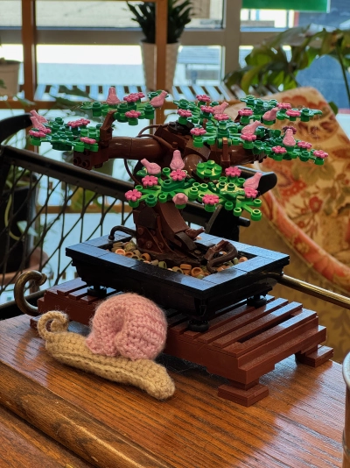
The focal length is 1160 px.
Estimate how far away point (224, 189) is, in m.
0.703
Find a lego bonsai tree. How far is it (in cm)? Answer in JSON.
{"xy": [185, 162], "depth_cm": 74.8}
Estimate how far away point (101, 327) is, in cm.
73.9
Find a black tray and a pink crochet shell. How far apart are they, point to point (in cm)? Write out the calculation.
Black tray: at (176, 282), depth ≈ 73.3 cm
Pink crochet shell: at (128, 328), depth ≈ 72.5 cm
Offset in the image plane ≈ 4.1 cm
Depth offset = 73.3 - 72.5 = 0.8 cm
Distance = √(offset in the image plane² + depth offset²) = √(4.1² + 0.8²) = 4.2 cm
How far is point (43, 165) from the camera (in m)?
1.023
